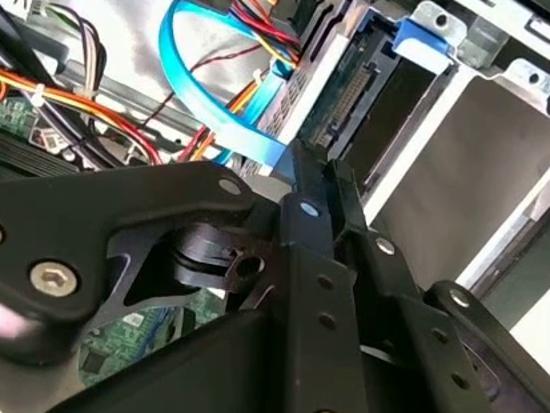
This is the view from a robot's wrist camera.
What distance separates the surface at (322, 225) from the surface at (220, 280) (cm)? 2.5 cm
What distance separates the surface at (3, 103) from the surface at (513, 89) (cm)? 27.1 cm
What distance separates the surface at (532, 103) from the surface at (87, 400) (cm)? 16.9 cm
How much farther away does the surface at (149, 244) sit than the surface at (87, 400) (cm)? 3.4 cm
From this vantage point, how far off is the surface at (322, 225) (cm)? 11.5 cm
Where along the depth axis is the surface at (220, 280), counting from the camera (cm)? 11.3 cm
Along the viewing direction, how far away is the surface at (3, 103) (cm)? 30.5 cm
